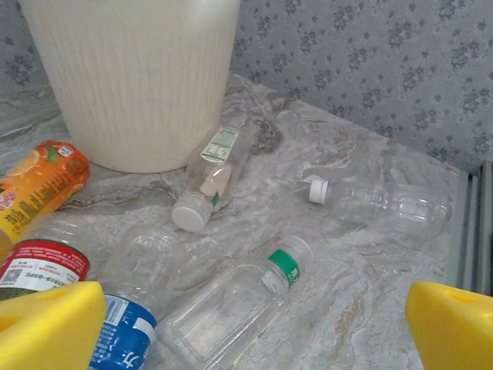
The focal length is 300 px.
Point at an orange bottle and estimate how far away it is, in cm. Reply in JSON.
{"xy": [54, 171], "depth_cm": 31.6}
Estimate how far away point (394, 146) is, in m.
0.571
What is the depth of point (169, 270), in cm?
26.0
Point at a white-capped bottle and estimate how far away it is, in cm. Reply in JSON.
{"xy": [216, 165], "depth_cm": 35.9}
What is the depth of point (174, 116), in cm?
36.4
